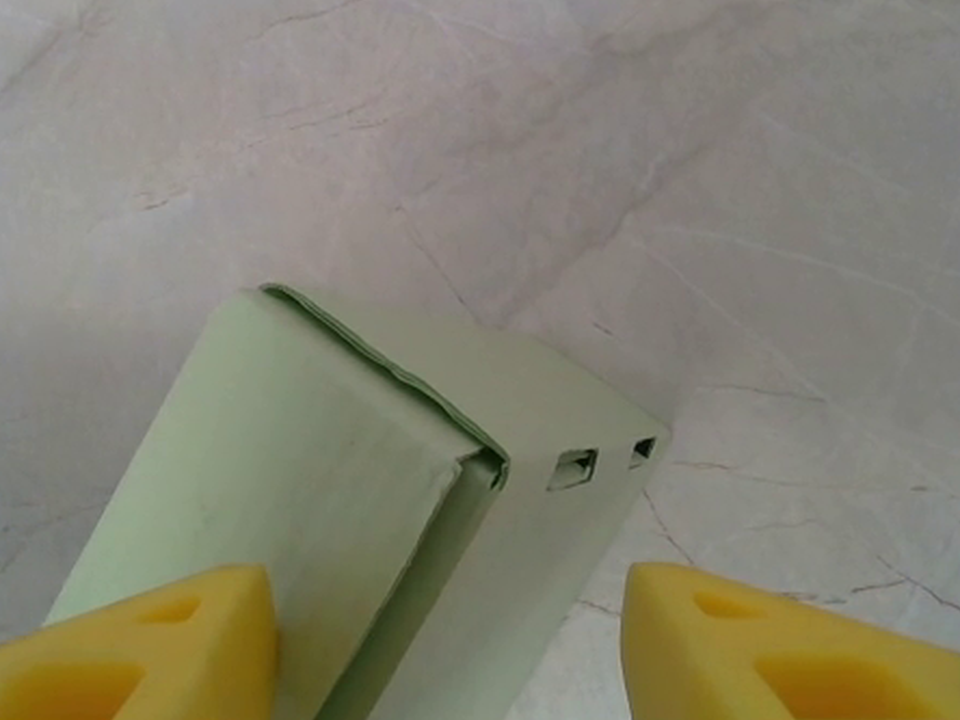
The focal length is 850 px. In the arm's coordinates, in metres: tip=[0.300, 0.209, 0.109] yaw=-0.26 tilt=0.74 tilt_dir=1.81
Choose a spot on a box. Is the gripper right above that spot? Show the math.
Box: at (431, 478)
Spot straight below the gripper: (446, 608)
Offset right in the image ~ 0.001 m
Offset up in the image ~ 0.015 m
Image right, in the arm's axes = (cos(yaw), sin(yaw)) = (cos(-0.26), sin(-0.26)) = (0.966, -0.257)
Image up, in the arm's axes = (-sin(yaw), cos(yaw)) = (0.257, 0.966)
Move = offset right * image right + offset up * image up = 0.001 * (0.966, -0.257) + 0.015 * (0.257, 0.966) = (0.005, 0.014) m
Goal = tip + move = (0.300, 0.209) + (0.005, 0.014) = (0.305, 0.223) m
Distance to move = sqrt(0.005**2 + 0.014**2) = 0.015 m
Lined up (within 0.02 m)? 0.015 < 0.02, so yes
